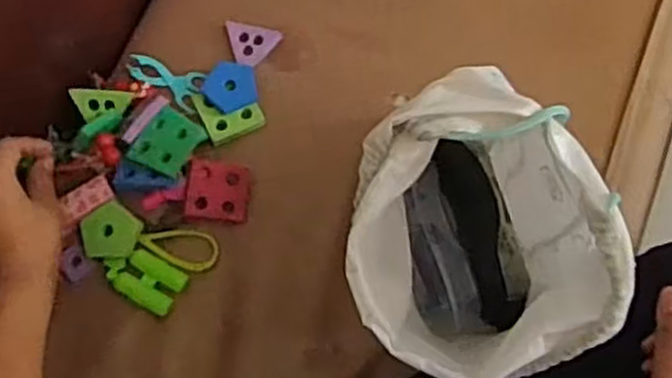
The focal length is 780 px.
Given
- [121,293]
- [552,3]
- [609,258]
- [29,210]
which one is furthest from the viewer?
[552,3]

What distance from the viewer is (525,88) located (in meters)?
0.73

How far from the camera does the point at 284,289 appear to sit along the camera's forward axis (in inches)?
26.84

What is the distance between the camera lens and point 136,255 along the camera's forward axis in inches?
26.43

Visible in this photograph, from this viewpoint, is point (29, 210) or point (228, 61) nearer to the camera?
point (29, 210)

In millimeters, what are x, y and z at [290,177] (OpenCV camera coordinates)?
(-41, -11, 700)

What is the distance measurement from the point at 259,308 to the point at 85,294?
0.15 m

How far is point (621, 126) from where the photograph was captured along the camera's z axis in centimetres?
71.5

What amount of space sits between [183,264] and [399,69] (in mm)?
270

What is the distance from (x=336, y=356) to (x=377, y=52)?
28.5 centimetres

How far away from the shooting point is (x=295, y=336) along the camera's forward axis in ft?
2.20

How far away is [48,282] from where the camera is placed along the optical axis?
0.54 metres

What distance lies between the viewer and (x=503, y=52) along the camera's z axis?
0.74m

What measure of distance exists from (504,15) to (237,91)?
267 millimetres

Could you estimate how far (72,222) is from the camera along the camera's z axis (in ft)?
2.19

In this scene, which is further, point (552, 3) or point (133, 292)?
point (552, 3)

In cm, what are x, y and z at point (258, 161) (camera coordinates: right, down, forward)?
(-7.0, -2.5, 70.1)

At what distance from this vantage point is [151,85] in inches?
27.58

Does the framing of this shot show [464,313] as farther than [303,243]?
No

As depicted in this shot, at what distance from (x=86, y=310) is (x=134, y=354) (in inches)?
2.16

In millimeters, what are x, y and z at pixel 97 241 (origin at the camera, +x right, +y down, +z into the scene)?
(-203, 45, 669)

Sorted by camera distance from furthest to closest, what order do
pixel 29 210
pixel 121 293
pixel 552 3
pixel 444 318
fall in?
pixel 552 3
pixel 121 293
pixel 444 318
pixel 29 210

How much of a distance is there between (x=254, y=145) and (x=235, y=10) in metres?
0.14
